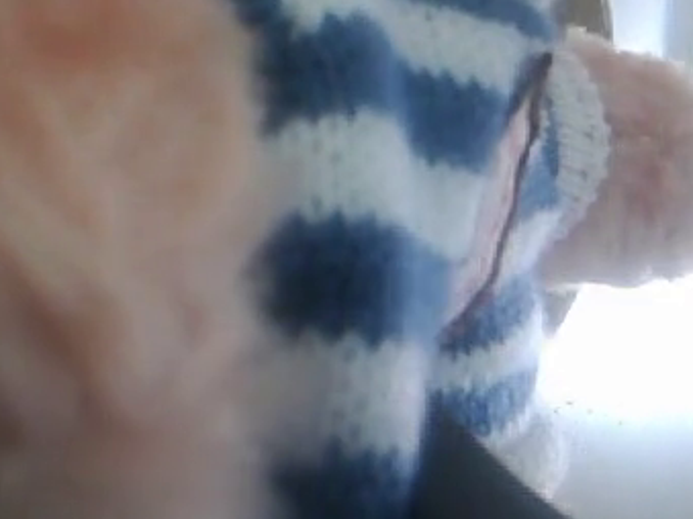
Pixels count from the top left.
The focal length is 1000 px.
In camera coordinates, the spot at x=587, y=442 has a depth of 21 inches.
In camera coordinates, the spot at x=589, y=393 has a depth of 21 inches.
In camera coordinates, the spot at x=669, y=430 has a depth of 27 inches.
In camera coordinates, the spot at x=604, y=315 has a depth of 22 inches.
